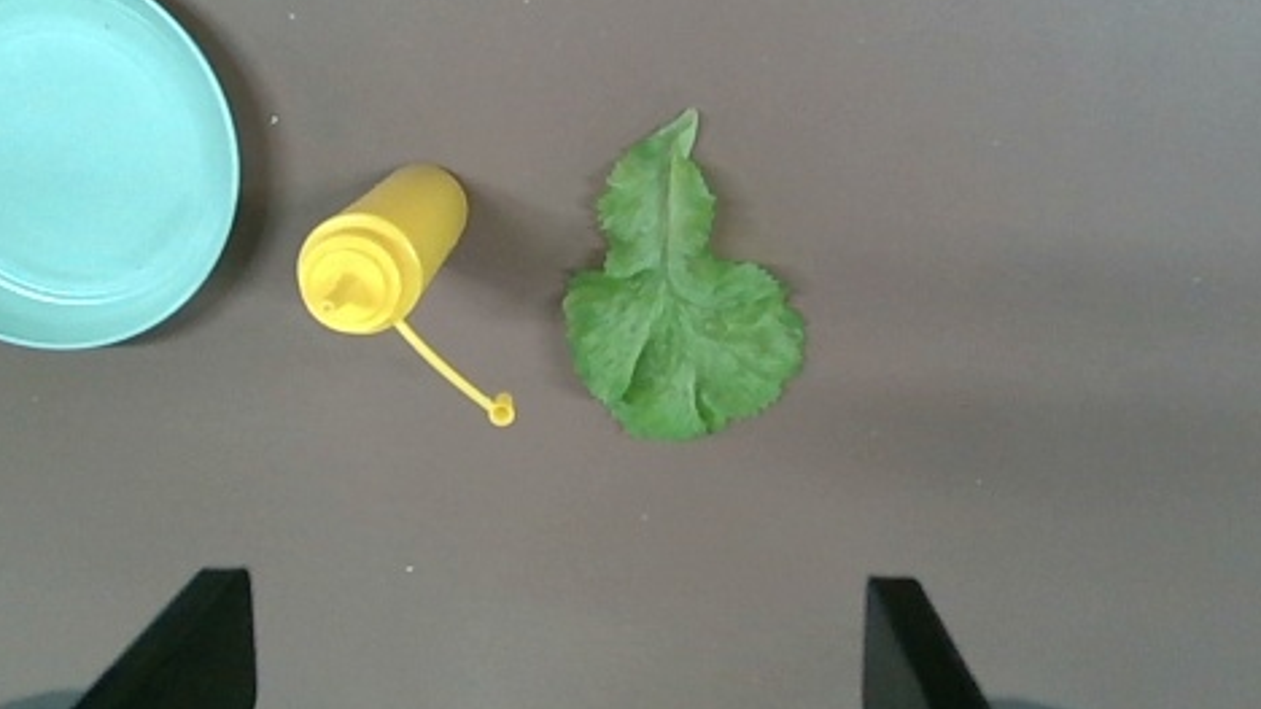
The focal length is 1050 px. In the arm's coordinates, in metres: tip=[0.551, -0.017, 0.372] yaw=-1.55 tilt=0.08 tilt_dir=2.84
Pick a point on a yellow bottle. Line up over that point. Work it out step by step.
Yellow bottle: at (370, 262)
Going straight down, the gripper lands at: (625, 203)
Error right in the picture ≈ -0.091 m
Error up in the picture ≈ 0.003 m
Picture right, in the arm's axes = (cos(yaw), sin(yaw)) = (cos(-1.55), sin(-1.55)) = (0.021, -1.000)
Picture up, in the arm's axes = (-sin(yaw), cos(yaw)) = (1.000, 0.021)
Move = error right × picture right + error up × picture up = -0.091 × (0.021, -1.000) + 0.003 × (1.000, 0.021) = (0.001, 0.091) m
New position = tip + move = (0.551, -0.017) + (0.001, 0.091) = (0.552, 0.074) m
Length of the move = √(0.001² + 0.091²) = 0.091 m
Lined up before the move (within 0.02 m)? 0.091 ≥ 0.02, so no
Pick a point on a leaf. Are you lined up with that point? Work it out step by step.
Leaf: at (688, 338)
Going straight down, the gripper lands at: (625, 203)
Error right in the picture ≈ 0.032 m
Error up in the picture ≈ -0.071 m
Picture right, in the arm's axes = (cos(yaw), sin(yaw)) = (cos(-1.55), sin(-1.55)) = (0.021, -1.000)
Picture up, in the arm's axes = (-sin(yaw), cos(yaw)) = (1.000, 0.021)
Move = error right × picture right + error up × picture up = 0.032 × (0.021, -1.000) + (-0.071) × (1.000, 0.021) = (-0.070, -0.033) m
New position = tip + move = (0.551, -0.017) + (-0.070, -0.033) = (0.481, -0.050) m
Length of the move = √((-0.070)² + (-0.033)²) = 0.077 m
Lined up (within 0.02 m)? 0.077 ≥ 0.02, so no
